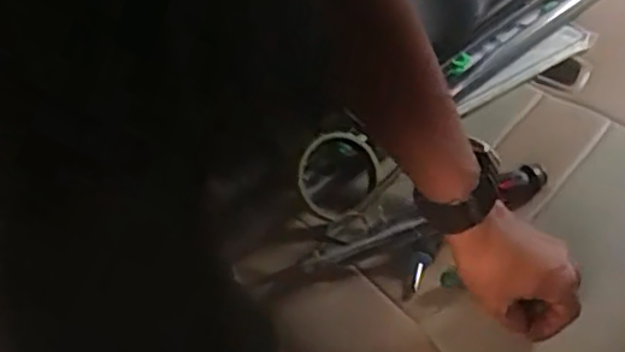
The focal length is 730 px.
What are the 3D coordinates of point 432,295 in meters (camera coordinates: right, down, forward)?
(0.106, 0.105, 0.638)

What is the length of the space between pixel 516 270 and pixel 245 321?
0.666ft

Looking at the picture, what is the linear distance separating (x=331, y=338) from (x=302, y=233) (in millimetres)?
128

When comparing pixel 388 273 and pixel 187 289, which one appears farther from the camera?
pixel 388 273

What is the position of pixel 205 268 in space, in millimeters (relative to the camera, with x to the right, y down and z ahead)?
(-63, 54, 430)

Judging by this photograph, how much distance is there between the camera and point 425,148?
18.07 inches

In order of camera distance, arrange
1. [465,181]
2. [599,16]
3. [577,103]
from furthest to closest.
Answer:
[599,16], [577,103], [465,181]

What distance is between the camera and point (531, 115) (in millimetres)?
814

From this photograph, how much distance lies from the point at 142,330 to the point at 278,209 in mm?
330

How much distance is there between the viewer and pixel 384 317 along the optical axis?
0.628m

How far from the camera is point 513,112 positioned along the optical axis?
82.4 centimetres

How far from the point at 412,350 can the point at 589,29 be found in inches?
20.05

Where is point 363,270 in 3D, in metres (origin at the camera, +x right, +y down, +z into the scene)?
(0.046, 0.087, 0.668)

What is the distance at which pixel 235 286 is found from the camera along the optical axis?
432mm

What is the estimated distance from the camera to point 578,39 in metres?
0.877

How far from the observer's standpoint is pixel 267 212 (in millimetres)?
748

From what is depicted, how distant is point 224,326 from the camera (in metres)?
0.432

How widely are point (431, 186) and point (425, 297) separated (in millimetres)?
186

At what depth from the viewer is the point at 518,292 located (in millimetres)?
523

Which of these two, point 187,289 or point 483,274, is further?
point 483,274

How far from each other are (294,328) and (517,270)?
0.206m

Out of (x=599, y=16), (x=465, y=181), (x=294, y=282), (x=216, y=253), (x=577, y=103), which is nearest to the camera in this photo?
(x=216, y=253)
